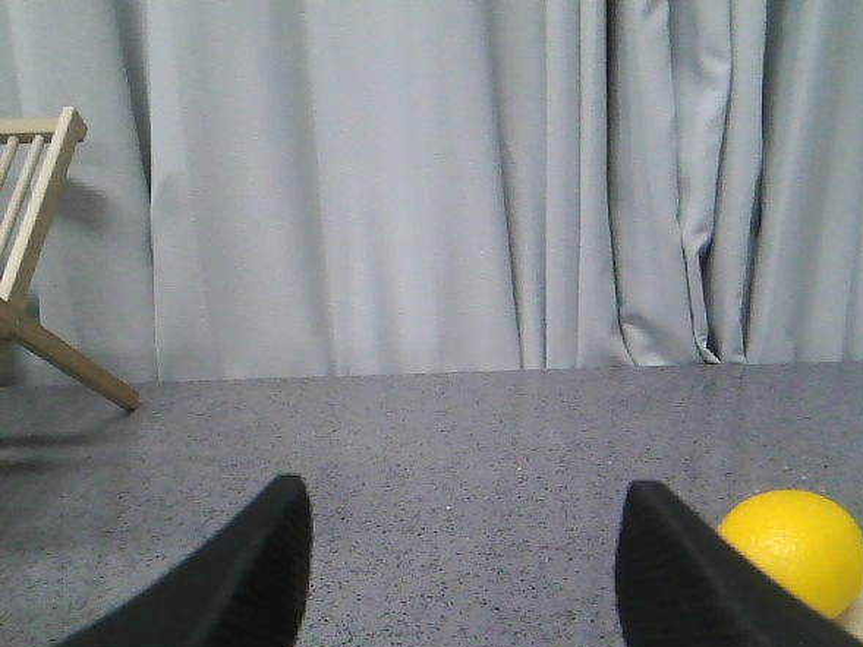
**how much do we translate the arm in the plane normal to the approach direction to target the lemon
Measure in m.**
0.159 m to the right / 0.146 m down

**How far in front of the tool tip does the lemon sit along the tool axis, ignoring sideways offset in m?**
about 0.191 m

